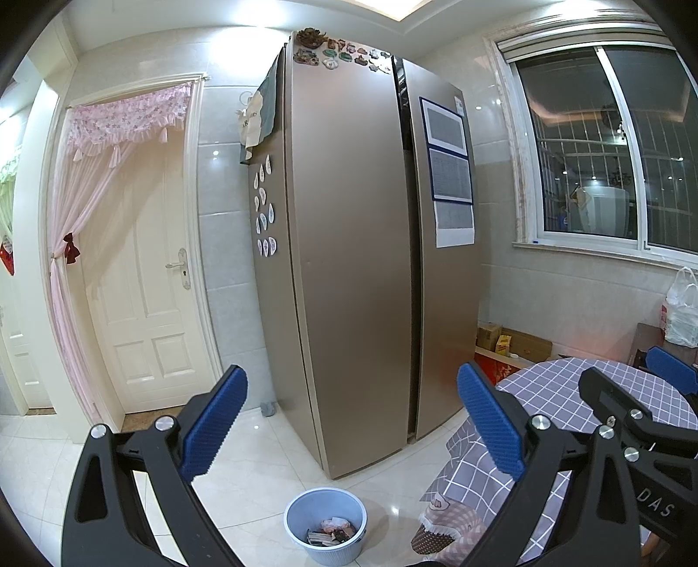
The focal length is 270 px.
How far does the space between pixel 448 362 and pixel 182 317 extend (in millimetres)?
1524

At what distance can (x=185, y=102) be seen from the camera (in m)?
1.012

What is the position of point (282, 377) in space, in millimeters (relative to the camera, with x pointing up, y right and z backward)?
(-421, -336, -1233)

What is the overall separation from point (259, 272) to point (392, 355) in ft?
2.425

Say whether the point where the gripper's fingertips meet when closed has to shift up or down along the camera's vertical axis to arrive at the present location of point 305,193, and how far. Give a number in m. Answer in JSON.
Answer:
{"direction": "up", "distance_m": 0.308}

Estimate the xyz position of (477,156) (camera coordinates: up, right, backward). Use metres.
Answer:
(0.866, 0.816, -1.432)

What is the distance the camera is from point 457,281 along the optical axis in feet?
3.635

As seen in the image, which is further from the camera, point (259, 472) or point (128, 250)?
point (128, 250)

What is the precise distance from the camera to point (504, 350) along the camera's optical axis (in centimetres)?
131.0

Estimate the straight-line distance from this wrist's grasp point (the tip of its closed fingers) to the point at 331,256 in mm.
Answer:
672

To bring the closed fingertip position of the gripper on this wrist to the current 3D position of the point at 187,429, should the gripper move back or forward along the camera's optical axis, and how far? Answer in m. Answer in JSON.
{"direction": "back", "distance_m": 0.065}

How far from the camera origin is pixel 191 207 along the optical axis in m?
1.173

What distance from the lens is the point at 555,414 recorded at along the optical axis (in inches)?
13.64

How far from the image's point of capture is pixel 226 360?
1394 millimetres

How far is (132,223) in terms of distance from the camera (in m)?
1.172

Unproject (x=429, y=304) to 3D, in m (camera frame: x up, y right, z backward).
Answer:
(-0.053, 0.308, -1.022)

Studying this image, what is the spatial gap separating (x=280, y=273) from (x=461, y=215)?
785 millimetres

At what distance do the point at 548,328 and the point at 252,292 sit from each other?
1.693 meters

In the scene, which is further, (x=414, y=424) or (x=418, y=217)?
(x=414, y=424)

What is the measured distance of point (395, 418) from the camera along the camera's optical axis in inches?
41.38

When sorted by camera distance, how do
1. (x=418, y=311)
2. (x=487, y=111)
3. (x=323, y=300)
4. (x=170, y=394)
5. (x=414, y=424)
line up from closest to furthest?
1. (x=323, y=300)
2. (x=418, y=311)
3. (x=414, y=424)
4. (x=487, y=111)
5. (x=170, y=394)

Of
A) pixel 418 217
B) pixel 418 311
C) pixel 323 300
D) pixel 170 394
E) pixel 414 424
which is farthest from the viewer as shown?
pixel 170 394

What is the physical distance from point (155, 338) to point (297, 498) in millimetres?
1328

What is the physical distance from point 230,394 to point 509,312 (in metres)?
1.702

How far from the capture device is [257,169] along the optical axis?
103.9 cm

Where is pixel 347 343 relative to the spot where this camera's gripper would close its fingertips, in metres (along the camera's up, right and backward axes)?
(-0.133, -0.012, -0.730)
